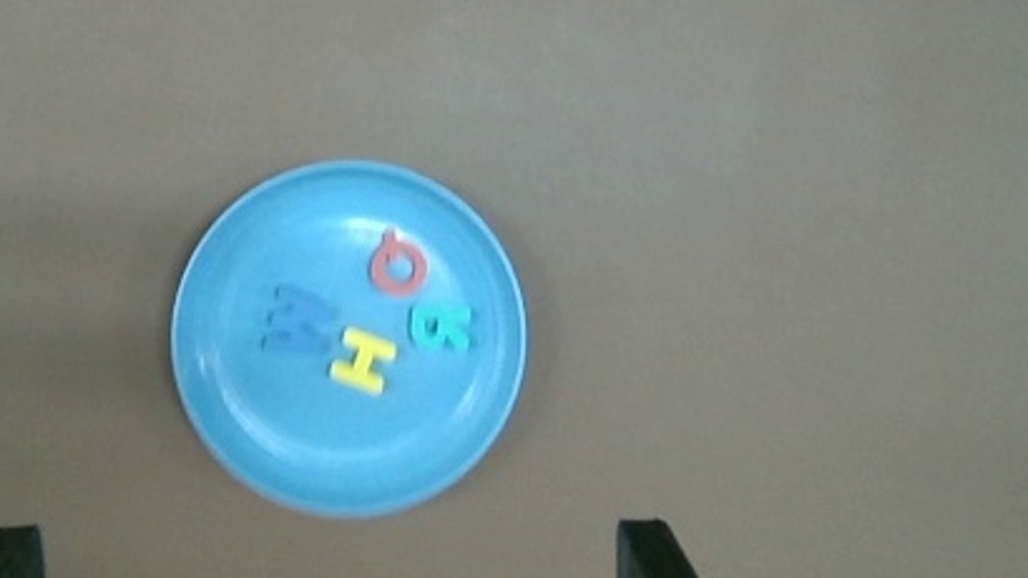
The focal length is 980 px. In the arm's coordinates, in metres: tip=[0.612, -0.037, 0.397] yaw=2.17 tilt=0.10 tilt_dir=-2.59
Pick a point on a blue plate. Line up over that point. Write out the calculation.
Blue plate: pixel (350, 310)
Where the gripper would land: (369, 278)
Offset right in the image ≈ -0.011 m
Offset up in the image ≈ -0.018 m
Image right, in the arm's axes = (cos(yaw), sin(yaw)) = (cos(2.17), sin(2.17)) = (-0.564, 0.826)
Image up, in the arm's axes = (-sin(yaw), cos(yaw)) = (-0.826, -0.564)
Move = offset right × image right + offset up × image up = -0.011 × (-0.564, 0.826) + (-0.018) × (-0.826, -0.564) = (0.021, 0.001) m
Goal = tip + move = (0.612, -0.037) + (0.021, 0.001) = (0.633, -0.036) m
Distance to move = √(0.021² + 0.001²) = 0.021 m
Lined up already (within 0.02 m)? 0.021 ≥ 0.02, so no
